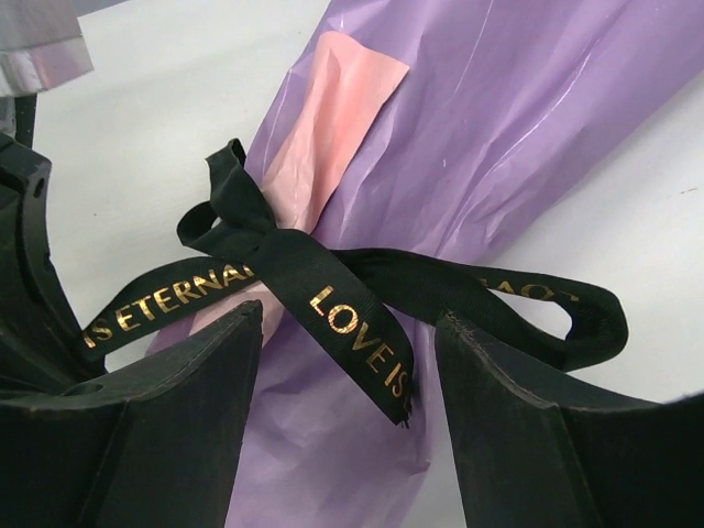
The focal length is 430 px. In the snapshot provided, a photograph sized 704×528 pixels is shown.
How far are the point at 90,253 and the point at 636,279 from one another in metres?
0.324

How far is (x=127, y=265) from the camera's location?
0.273 meters

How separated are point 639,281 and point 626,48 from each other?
11.1cm

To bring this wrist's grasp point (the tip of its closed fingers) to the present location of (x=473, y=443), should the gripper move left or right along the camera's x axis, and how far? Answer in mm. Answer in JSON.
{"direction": "right", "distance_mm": 31}

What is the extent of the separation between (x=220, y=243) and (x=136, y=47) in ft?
0.967

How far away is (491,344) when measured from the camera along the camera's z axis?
105mm

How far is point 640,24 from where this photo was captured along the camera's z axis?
193mm

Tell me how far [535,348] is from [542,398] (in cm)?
8.2

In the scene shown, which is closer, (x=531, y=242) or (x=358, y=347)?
(x=358, y=347)

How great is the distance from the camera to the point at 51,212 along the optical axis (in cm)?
30.4

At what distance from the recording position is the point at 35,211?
15.6 cm

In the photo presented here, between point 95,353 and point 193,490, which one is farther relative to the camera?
point 95,353

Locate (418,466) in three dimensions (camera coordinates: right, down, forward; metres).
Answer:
(0.029, 0.092, 0.194)

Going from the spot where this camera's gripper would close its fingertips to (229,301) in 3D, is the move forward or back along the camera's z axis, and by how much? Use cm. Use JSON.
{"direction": "forward", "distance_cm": 2.3}

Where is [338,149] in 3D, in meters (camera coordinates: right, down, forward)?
(-0.007, -0.049, 0.185)

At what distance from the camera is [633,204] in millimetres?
233

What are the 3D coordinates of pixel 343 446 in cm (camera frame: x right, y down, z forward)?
(-0.4, 8.3, 19.4)

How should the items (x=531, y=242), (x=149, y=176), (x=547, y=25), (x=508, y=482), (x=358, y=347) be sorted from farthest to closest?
(x=149, y=176) → (x=531, y=242) → (x=547, y=25) → (x=358, y=347) → (x=508, y=482)

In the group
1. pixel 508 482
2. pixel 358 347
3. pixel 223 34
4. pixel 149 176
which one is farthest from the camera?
pixel 223 34

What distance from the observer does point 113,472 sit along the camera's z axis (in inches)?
2.36

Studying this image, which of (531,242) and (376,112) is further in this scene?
(531,242)

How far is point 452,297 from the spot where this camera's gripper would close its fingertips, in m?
0.038

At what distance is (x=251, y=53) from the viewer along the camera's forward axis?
0.335 meters

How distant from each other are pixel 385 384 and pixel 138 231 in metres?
0.216

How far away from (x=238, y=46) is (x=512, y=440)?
35.6cm

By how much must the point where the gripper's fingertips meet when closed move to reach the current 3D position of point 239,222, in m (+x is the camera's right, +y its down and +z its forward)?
(-0.043, -0.034, 0.021)

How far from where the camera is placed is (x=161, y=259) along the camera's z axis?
0.270 meters
